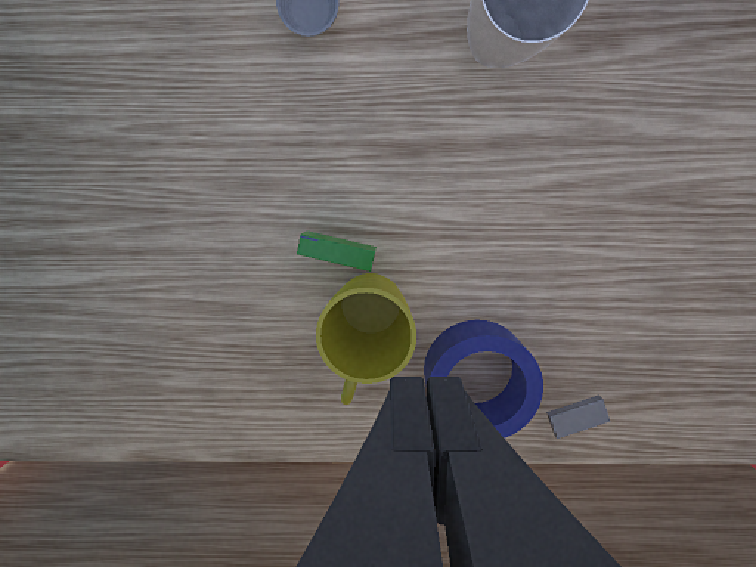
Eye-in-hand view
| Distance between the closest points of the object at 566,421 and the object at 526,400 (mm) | 37 millimetres |
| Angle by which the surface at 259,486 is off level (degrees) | 90° |
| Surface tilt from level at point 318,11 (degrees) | 0° |
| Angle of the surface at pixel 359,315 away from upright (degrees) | 90° |
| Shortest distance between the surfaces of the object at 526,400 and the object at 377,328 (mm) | 38 millimetres |
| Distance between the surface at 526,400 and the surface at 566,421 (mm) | 78 millimetres |
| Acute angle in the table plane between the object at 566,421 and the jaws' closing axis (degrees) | 21° |
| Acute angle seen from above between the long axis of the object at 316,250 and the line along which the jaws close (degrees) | 13° |
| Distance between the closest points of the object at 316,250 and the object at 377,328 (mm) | 4 millimetres |
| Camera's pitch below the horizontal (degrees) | 78° |
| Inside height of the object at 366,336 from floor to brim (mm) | 95 millimetres |
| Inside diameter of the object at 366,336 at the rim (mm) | 72 millimetres |
